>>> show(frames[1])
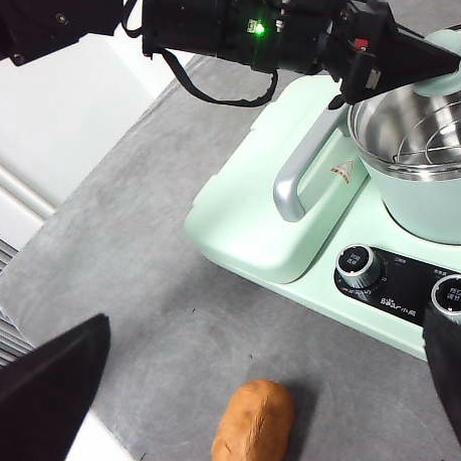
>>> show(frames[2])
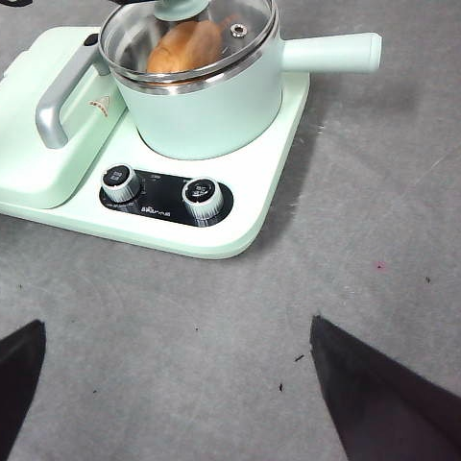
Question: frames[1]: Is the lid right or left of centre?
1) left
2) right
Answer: 2)

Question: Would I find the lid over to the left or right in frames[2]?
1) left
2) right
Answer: 1)

